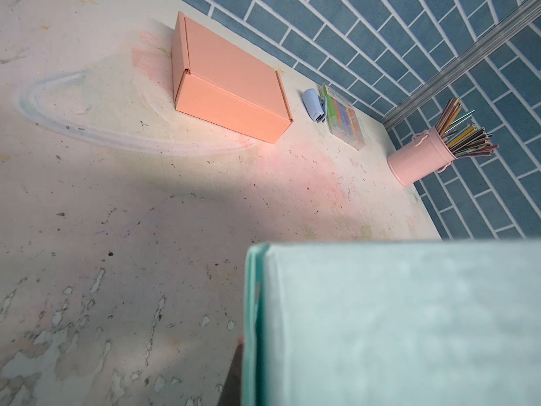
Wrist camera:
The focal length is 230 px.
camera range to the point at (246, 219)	10.0 inches.
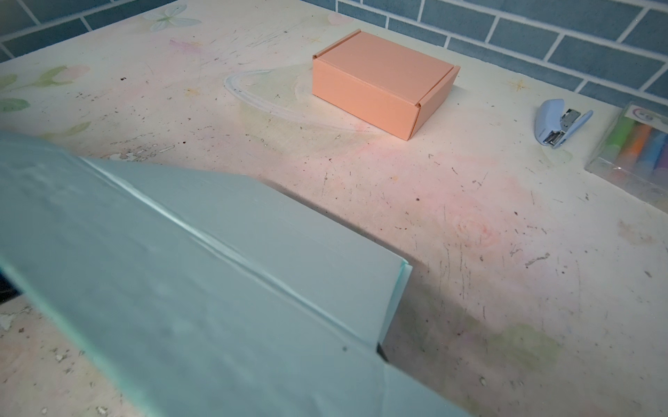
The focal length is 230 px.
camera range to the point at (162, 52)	15.1 inches.
